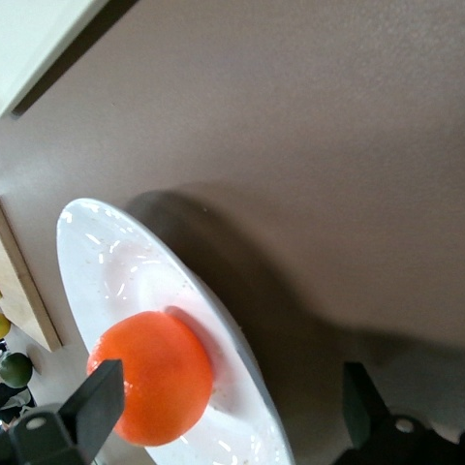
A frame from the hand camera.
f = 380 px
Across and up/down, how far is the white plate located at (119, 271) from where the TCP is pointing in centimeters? 8.0 centimeters to the left, then 2.6 centimeters up.
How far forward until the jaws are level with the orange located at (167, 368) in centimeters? About 2.4 centimeters.
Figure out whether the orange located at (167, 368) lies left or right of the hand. Left.
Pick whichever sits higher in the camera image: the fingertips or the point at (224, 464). The fingertips.
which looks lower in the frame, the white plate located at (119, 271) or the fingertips The fingertips.
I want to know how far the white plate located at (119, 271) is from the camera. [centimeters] About 24.1 centimeters.
